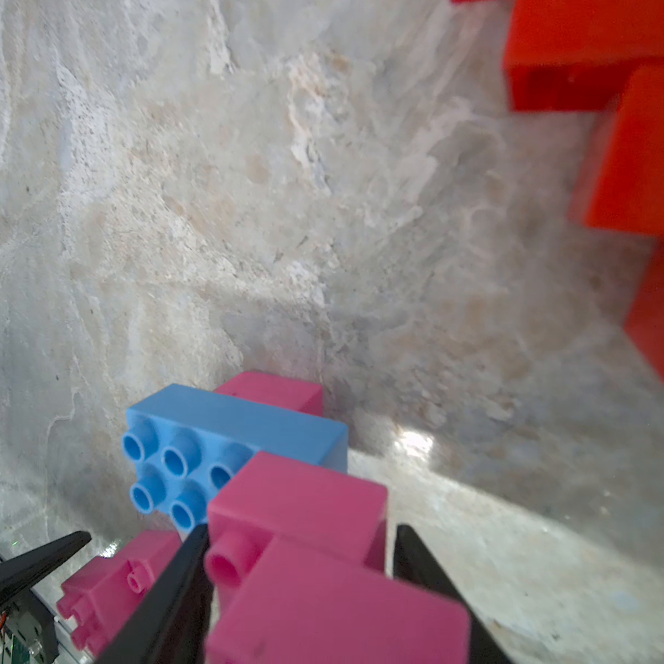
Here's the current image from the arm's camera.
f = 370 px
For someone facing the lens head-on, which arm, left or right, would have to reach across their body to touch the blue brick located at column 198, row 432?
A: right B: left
B

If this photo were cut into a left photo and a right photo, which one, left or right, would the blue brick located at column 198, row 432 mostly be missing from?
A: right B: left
A

